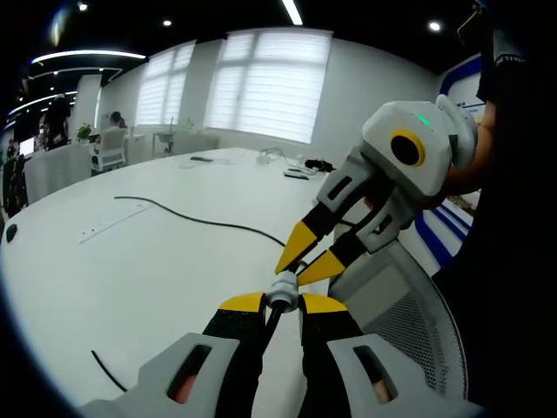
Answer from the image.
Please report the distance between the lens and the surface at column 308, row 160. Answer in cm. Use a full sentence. The distance between the lens and the surface at column 308, row 160 is 163.3cm.
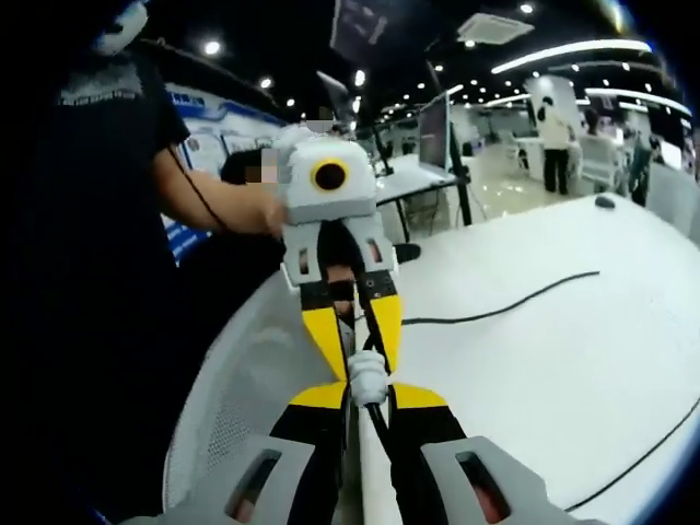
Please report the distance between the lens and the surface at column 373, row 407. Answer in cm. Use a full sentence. The distance between the lens and the surface at column 373, row 407 is 10.2cm.
